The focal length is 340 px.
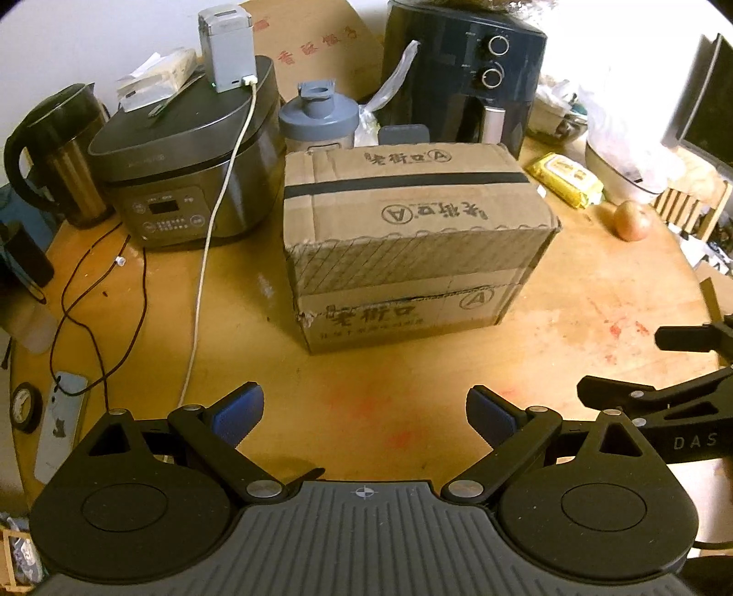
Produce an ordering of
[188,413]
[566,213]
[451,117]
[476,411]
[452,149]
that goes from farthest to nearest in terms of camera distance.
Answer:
[566,213] → [451,117] → [452,149] → [476,411] → [188,413]

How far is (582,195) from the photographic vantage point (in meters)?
0.482

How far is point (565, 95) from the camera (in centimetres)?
49.9

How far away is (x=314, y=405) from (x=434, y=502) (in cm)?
28.1

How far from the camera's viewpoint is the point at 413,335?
1.171ft

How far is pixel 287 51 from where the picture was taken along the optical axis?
0.492 m

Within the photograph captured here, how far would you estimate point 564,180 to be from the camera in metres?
0.502

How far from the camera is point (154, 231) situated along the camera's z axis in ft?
1.193

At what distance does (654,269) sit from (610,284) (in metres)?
0.152

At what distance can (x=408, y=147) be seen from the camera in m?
0.297

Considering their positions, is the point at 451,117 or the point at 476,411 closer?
the point at 476,411

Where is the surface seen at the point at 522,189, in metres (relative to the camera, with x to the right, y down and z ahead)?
(0.142, -0.107, 0.266)

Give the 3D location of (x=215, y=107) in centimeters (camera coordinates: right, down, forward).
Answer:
(-15.5, -21.3, 28.9)

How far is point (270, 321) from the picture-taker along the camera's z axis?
0.376 metres

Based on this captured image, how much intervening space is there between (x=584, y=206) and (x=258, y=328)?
0.557 meters

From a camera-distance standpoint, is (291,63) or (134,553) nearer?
(134,553)

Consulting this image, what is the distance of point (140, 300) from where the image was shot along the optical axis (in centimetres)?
38.8

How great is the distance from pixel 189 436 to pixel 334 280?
0.194 metres

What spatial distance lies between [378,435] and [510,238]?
21.3 centimetres

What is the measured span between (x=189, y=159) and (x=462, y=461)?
0.405 meters

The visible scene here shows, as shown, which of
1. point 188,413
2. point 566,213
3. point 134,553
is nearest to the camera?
point 134,553

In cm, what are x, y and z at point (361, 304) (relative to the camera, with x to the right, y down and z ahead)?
(-0.1, -0.4, 29.1)
